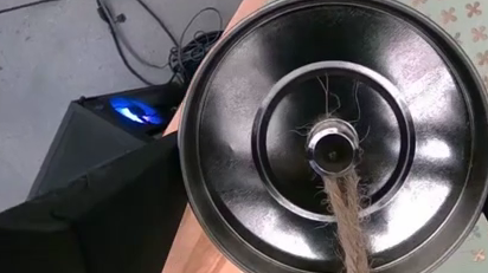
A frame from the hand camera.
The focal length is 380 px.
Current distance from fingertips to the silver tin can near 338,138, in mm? about 22 mm
